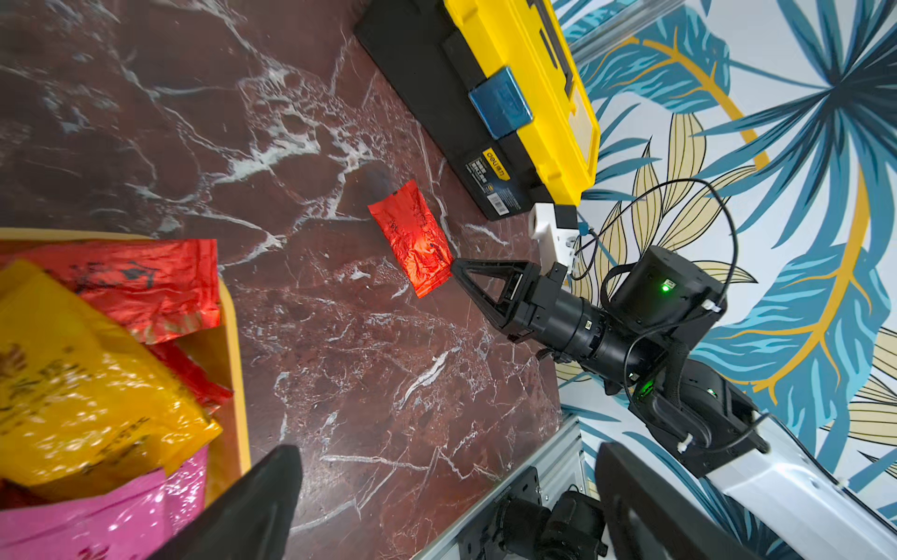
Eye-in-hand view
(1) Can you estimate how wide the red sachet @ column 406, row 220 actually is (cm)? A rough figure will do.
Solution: 5cm.
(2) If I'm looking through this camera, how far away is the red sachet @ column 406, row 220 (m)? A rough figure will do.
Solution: 0.32m.
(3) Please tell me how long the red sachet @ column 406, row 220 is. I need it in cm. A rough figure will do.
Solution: 10cm.
